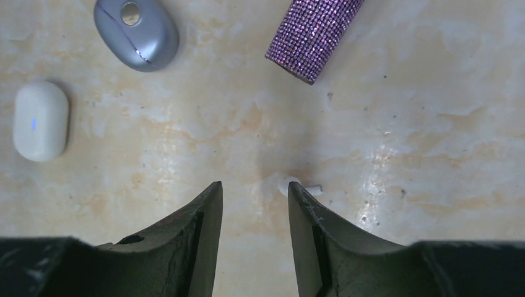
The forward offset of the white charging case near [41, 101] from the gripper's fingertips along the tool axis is 3.3 inches.
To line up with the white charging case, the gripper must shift left.
